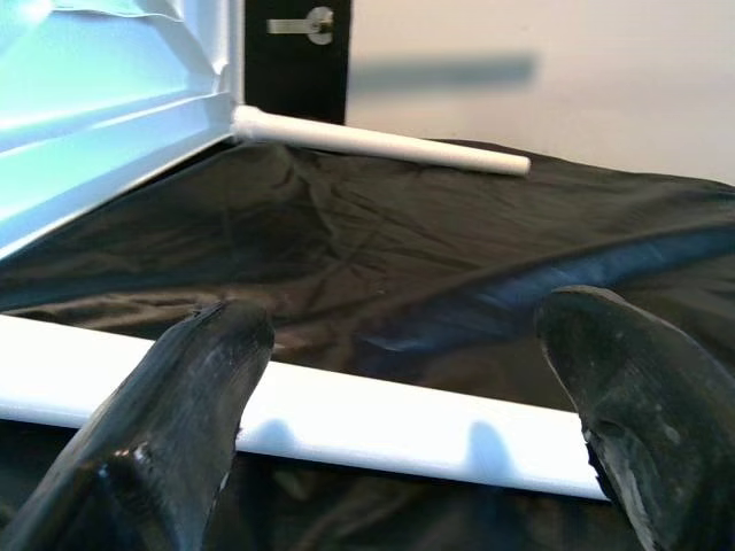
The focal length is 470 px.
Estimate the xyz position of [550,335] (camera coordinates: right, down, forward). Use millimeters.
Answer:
(39, 14, 99)

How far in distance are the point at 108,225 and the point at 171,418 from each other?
262 millimetres

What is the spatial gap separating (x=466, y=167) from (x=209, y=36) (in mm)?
296

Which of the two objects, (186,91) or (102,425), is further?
(186,91)

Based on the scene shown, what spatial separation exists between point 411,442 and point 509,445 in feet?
0.118

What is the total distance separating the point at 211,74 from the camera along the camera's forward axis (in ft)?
1.519

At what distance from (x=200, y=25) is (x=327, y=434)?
1.374 feet

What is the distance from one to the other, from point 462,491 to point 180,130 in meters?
0.373

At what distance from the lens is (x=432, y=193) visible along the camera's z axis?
1.522 feet

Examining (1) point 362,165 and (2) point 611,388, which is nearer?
(2) point 611,388

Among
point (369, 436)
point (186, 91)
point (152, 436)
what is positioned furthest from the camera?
point (186, 91)

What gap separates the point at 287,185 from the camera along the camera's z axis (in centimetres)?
42.0

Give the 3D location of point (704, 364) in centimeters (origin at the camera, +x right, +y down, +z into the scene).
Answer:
(4.8, 1.4, 6.6)

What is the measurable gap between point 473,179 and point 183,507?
0.489 metres

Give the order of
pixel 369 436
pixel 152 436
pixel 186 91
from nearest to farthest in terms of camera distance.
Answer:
pixel 152 436
pixel 369 436
pixel 186 91

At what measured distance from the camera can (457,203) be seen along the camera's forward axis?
1.459 feet

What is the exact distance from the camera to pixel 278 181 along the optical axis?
1.387 feet

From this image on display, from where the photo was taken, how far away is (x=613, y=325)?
78 mm

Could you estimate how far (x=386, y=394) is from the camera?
0.167 m

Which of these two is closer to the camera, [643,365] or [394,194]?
[643,365]

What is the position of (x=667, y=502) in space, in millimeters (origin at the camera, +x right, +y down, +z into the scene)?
(42, 33, 65)

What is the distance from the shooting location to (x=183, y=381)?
67 mm

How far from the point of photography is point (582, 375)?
8.7cm
